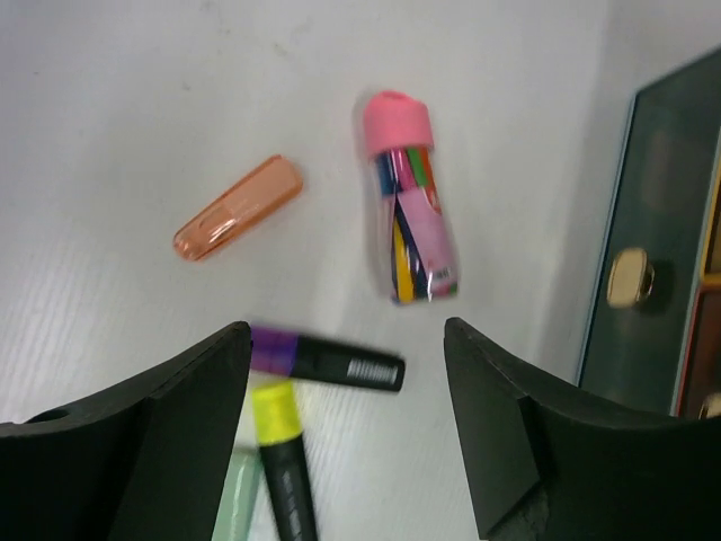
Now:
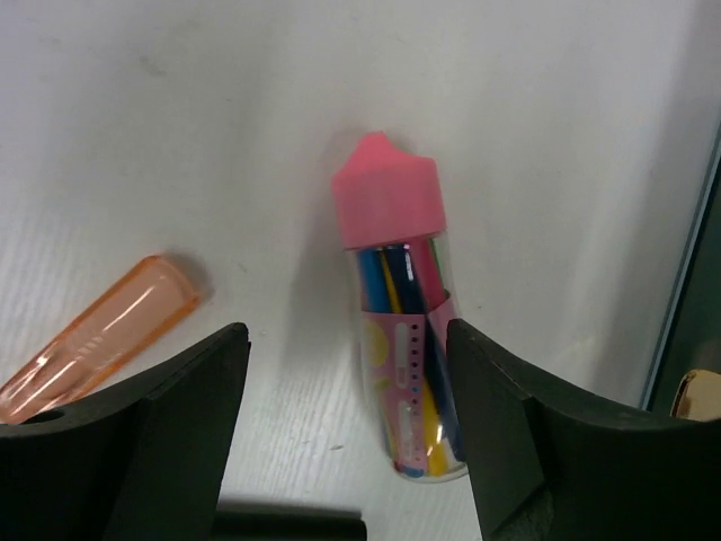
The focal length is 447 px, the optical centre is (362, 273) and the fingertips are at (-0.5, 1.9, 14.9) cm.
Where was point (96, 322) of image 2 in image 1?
[243, 191]
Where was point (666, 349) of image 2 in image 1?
[606, 254]
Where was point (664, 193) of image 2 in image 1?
[594, 154]
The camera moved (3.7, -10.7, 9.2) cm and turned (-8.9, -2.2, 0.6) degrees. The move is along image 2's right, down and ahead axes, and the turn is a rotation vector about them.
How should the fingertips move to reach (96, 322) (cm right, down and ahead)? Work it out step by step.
Same point in image 1: (243, 191)
Lens distortion: small
Without the rotation = (243, 191) rotated by (8.9, 2.2, -0.6) degrees = (255, 119)
Parallax in y = 119 - 322 = -203 px
Pixels from centre = 119 - 273 = -154 px
Depth = (focal length * move down - pixels from centre * move ahead) / parallax = (447 * (-10.7) - (-154) * 9.2) / (-203) = (-4782.9 - (-1416.8)) / (-203) = -3366.1 / (-203) = 16.6 cm
Right of the camera = (x - centre x) * depth / focal length = (96 - 362) * 16.6 / 447 = -9.9 cm
Down from the camera = (y - centre y) * depth / focal length = (322 - 273) * 16.6 / 447 = 1.8 cm
Offset = (right, down, depth) - fingertips = (-9.9, 1.8, 16.6) - (-0.5, 1.9, 14.9) = (-9.4, -0.1, 1.7) cm
Would the fingertips close on that exact spot? no
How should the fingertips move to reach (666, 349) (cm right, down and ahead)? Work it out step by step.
Same point in image 1: (606, 254)
Lens distortion: small
Without the rotation = (606, 254) rotated by (8.9, 2.2, -0.6) degrees = (633, 179)
Parallax in y = 179 - 349 = -170 px
Pixels from centre = 179 - 273 = -94 px
Depth = (focal length * move down - pixels from centre * move ahead) / parallax = (447 * (-10.7) - (-94) * 9.2) / (-170) = (-4782.9 - (-864.8)) / (-170) = -3918.1 / (-170) = 23.0 cm
Right of the camera ≈ 15.8 cm
Down from the camera ≈ 4.0 cm
Offset = (right, down, depth) - fingertips = (15.8, 4.0, 23.0) - (-0.5, 1.9, 14.9) = (16.3, 2.1, 8.1) cm
Would the fingertips close on that exact spot? no
